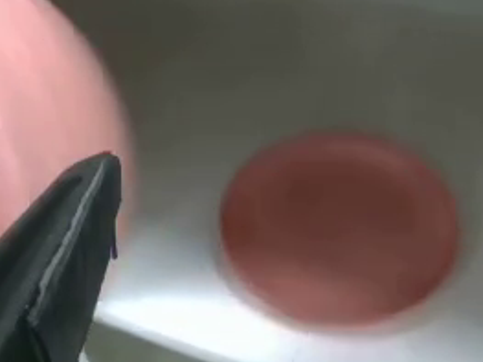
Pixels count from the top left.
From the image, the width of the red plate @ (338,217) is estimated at 16.9 centimetres.
